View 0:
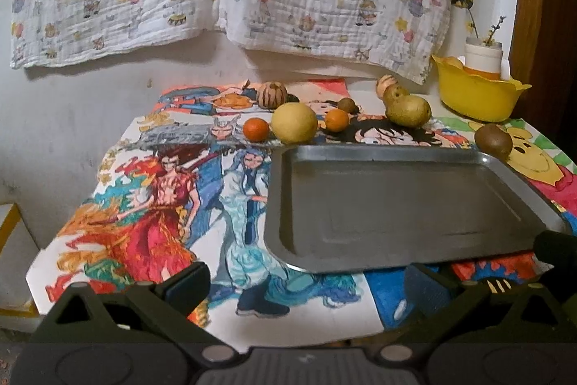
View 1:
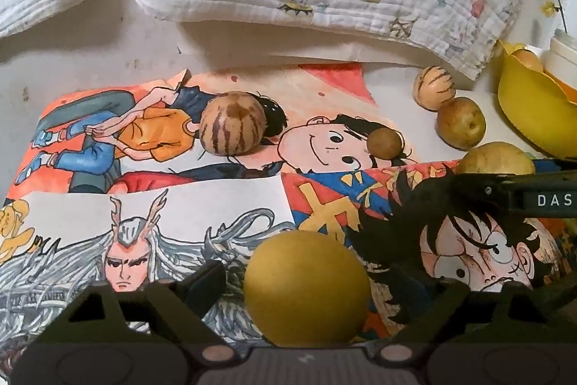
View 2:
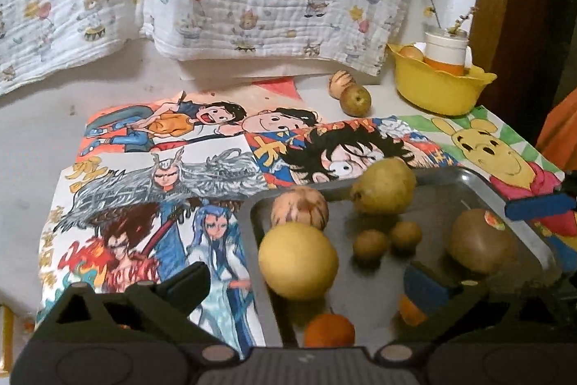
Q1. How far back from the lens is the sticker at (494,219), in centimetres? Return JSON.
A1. {"estimate_cm": 23.2}

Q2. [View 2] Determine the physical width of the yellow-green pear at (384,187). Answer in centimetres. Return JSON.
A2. {"estimate_cm": 6.6}

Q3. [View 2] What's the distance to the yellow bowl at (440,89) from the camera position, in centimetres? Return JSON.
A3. {"estimate_cm": 47.7}

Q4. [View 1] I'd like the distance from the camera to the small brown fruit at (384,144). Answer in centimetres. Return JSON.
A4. {"estimate_cm": 24.7}

